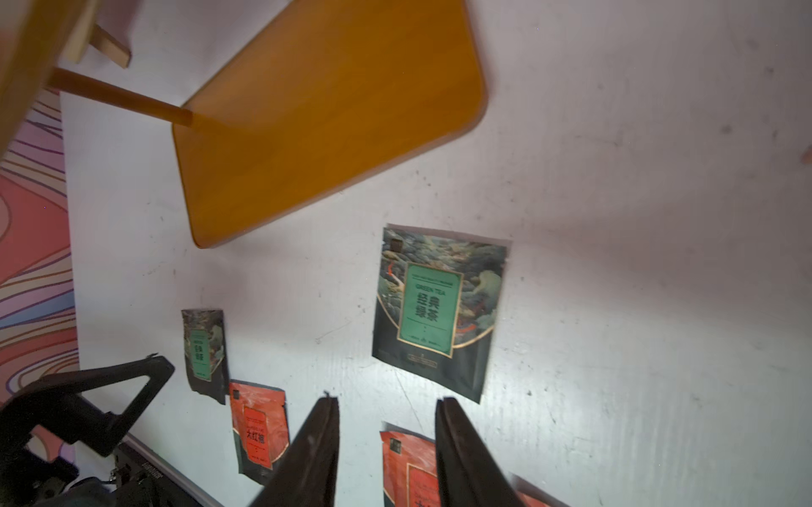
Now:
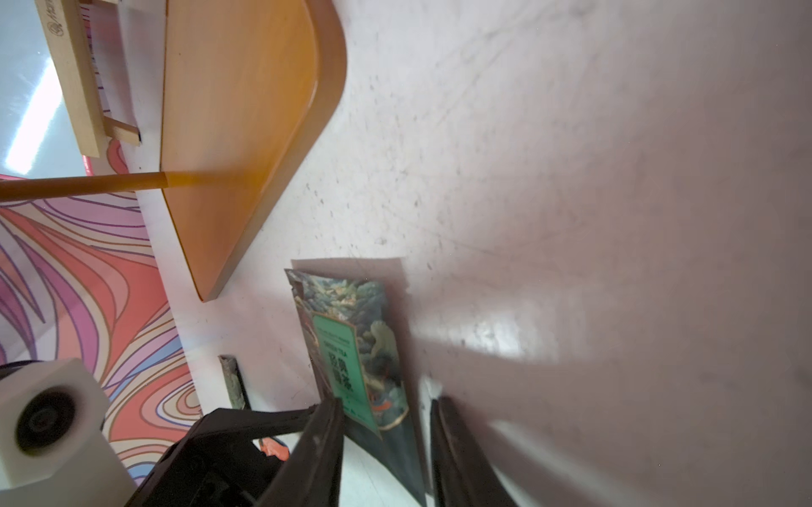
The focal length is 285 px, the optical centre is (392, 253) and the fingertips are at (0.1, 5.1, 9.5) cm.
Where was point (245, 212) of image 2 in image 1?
[335, 178]
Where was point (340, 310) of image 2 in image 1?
[446, 263]
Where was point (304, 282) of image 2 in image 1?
[407, 240]
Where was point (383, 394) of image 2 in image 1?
[471, 320]
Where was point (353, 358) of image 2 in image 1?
[452, 295]
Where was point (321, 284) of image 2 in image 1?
[435, 242]
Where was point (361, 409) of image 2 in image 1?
[439, 334]
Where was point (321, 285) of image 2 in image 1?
[435, 243]
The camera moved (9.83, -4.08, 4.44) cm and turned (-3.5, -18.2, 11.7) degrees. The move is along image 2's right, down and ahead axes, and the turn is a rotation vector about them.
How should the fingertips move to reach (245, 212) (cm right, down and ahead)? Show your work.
In image 1: (335, 178)
Lens distortion: small
Without the rotation = (335, 178) rotated by (3.5, 18.2, -11.7) degrees = (410, 165)
Shift in x = 410 − 245 = 165 px
Pixels from centre = 410 − 392 = 18 px
Depth = (focal length × move right − pixels from centre × move ahead) ÷ shift = (285 × 9.83 − 18 × 4.44) ÷ 165 = (2801.55 − 79.92) ÷ 165 = 2721.63 ÷ 165 = 16.5 cm
Right of the camera ≈ -8.5 cm
Down from the camera ≈ -2.2 cm
From the fingertips = (right, down, depth) − fingertips = (-8.5, -2.2, 16.5) − (0.1, 5.1, 9.5) = (-8.6, -7.3, 7.0) cm
Is that point where the fingertips would close? no
